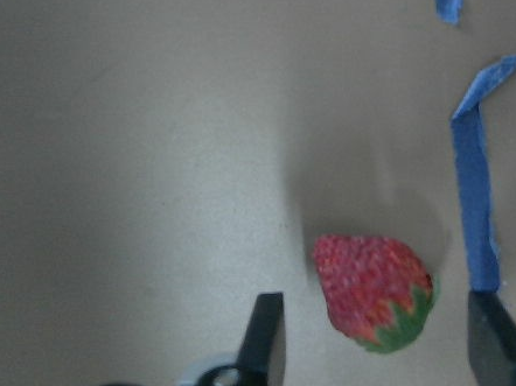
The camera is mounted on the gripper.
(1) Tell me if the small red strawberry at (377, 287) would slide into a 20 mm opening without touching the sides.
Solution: nope
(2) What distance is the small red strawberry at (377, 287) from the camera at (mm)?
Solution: Roughly 150 mm from the viewpoint.
